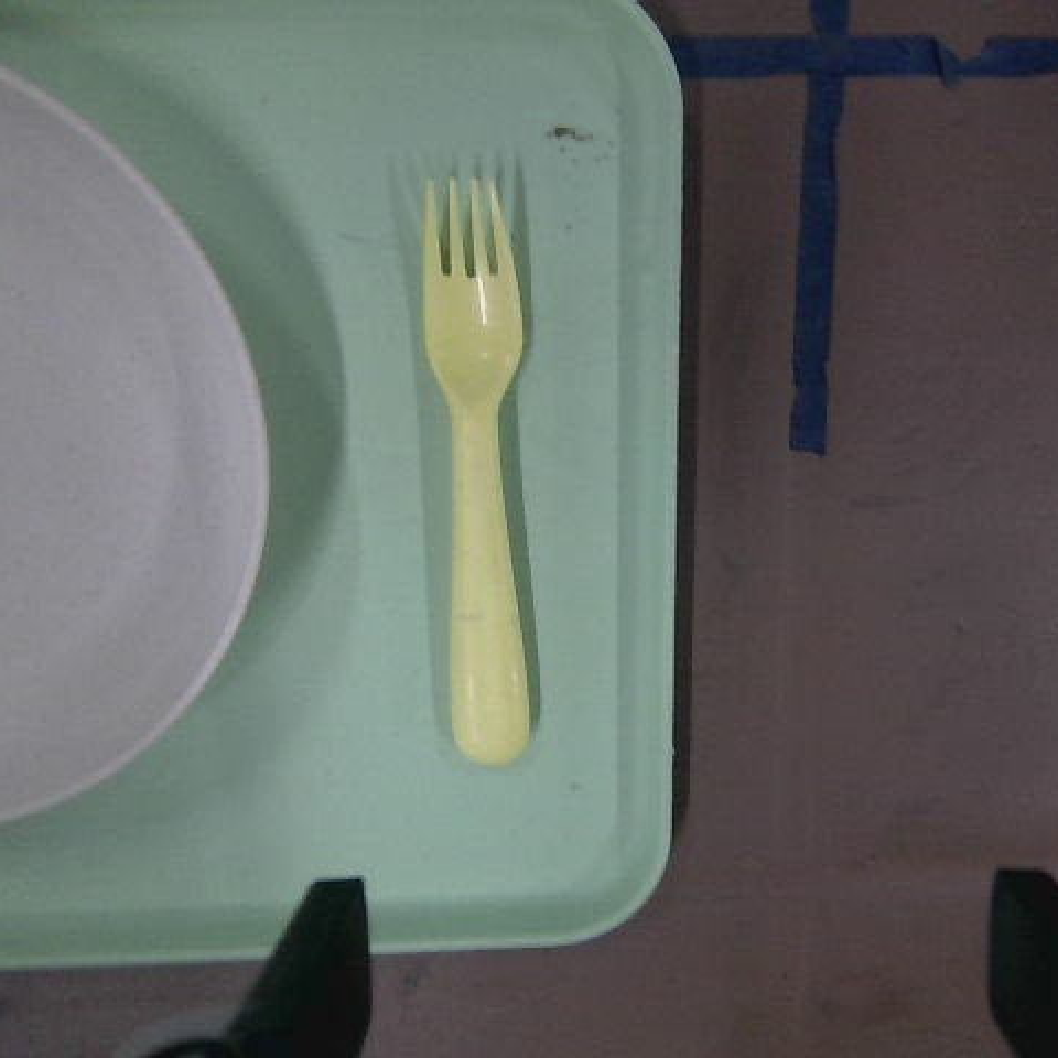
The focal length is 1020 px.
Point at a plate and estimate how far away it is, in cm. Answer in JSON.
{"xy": [80, 463], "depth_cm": 26.9}
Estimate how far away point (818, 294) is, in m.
0.277
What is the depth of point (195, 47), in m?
0.248
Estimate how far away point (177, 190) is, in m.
0.256
